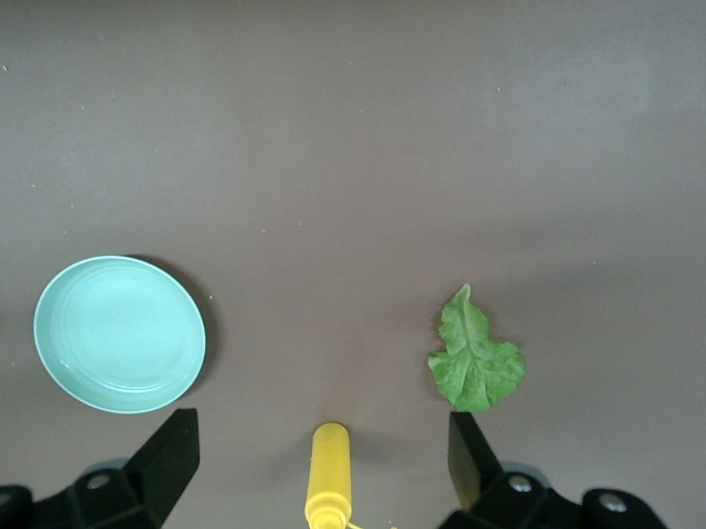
Input: Would a line sliding down from the top of the photo reach the leaf before the yellow squeeze bottle at x=327, y=509?
Output: yes
Input: To set a block down between the leaf and the yellow squeeze bottle at x=327, y=509 in the image, which side of the leaf should it go on, left or right?
Output: left
Input: To shift the view from the yellow squeeze bottle at x=327, y=509 toward the leaf, should the camera pan left or right?
Output: right
